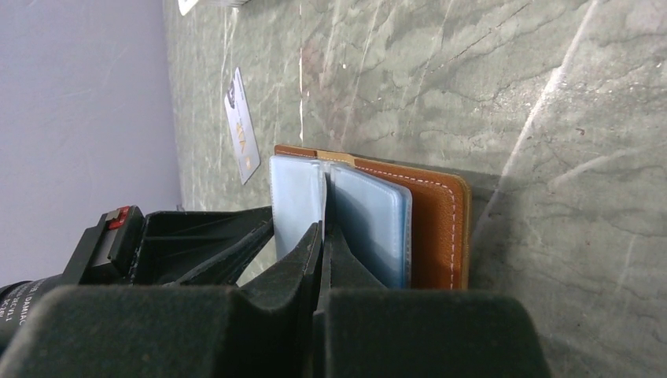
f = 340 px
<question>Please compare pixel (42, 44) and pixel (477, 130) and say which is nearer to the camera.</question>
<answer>Pixel (477, 130)</answer>
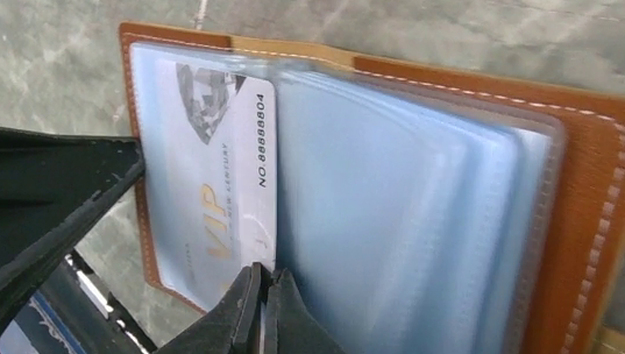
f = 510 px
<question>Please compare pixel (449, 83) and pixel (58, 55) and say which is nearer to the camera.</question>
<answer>Pixel (449, 83)</answer>
